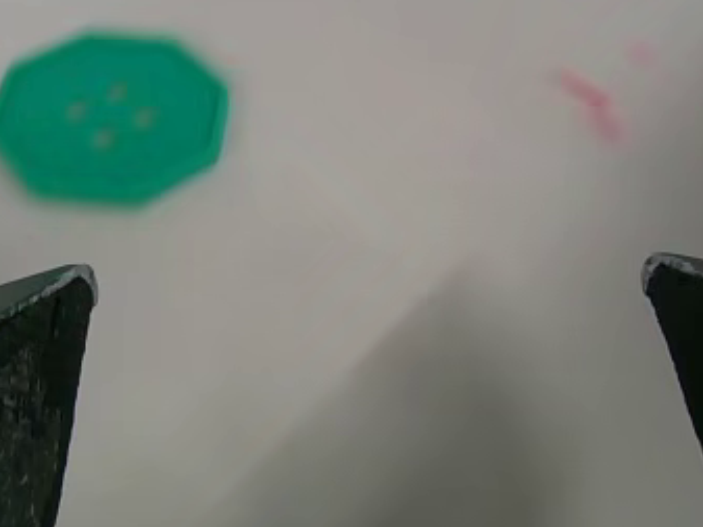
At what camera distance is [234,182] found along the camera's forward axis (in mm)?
168

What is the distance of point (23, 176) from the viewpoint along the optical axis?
16.4 centimetres

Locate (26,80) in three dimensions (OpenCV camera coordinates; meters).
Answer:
(-0.075, -0.042, 0.181)

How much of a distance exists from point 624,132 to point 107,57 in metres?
0.121

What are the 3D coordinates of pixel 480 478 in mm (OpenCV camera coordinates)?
(20, 33, 133)

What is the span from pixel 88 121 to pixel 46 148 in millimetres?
11

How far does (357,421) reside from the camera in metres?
0.138

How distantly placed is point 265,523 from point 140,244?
60 millimetres

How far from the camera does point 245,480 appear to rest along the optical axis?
128 millimetres

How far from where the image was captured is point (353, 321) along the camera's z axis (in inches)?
5.90

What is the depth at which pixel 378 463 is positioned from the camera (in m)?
0.134

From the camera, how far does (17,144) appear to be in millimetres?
169

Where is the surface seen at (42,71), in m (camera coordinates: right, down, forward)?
(-0.072, -0.045, 0.183)

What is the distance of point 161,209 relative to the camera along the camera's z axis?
162 mm

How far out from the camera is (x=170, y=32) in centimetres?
19.5

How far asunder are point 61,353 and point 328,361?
0.201 feet
